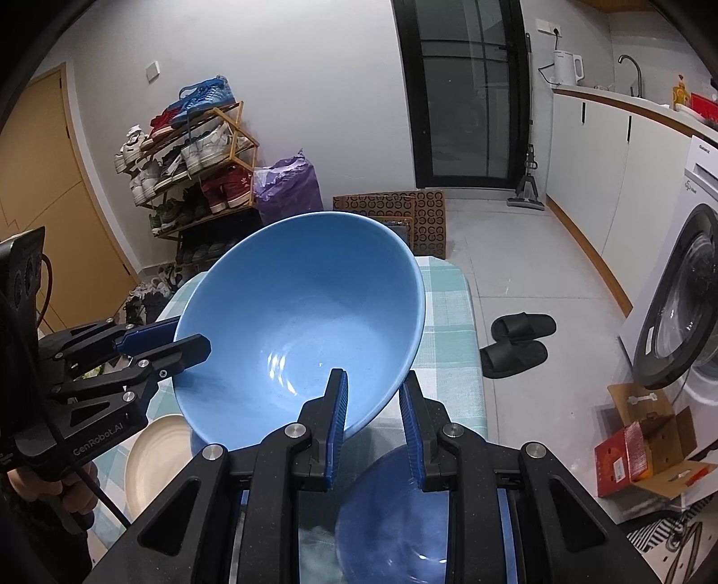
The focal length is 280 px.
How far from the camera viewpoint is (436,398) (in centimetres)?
32.3

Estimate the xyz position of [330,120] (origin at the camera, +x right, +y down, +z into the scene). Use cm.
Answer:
(-17.1, -77.0, 91.0)

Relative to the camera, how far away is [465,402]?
1.024 feet

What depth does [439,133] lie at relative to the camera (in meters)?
1.435

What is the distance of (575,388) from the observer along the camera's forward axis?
698 millimetres

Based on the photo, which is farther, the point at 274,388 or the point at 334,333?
the point at 334,333

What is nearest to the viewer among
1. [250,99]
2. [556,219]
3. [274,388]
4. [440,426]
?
[440,426]

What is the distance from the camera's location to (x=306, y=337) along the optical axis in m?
0.218

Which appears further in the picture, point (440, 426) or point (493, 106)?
point (493, 106)

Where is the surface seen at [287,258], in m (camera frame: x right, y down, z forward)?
(-0.067, -0.041, 0.208)

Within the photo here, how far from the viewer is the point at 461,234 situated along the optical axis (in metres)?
1.394

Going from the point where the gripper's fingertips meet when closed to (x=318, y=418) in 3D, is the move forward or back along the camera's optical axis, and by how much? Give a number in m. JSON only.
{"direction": "back", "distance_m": 0.044}

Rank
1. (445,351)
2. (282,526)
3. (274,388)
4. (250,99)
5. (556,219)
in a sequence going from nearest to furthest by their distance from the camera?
(282,526), (274,388), (445,351), (250,99), (556,219)

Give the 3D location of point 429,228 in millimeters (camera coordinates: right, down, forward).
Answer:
(249, -356, 1141)

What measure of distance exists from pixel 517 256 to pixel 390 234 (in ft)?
4.212

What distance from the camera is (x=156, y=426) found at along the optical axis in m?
0.285

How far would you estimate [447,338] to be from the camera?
386 mm

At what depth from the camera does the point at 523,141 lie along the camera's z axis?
131.7 centimetres

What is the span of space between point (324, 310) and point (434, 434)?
15.9 centimetres

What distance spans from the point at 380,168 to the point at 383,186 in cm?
8.6

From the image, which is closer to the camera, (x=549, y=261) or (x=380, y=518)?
(x=380, y=518)

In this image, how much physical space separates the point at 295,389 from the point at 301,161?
0.996 metres

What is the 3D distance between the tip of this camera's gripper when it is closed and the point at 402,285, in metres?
0.061

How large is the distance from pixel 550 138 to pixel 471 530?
2014 millimetres

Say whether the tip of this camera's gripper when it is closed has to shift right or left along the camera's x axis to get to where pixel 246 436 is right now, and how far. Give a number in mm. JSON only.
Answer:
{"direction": "left", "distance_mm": 71}

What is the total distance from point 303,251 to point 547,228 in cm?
166.8

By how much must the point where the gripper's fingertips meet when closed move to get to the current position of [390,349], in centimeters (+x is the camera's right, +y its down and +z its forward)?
(1.0, -1.3, 4.0)
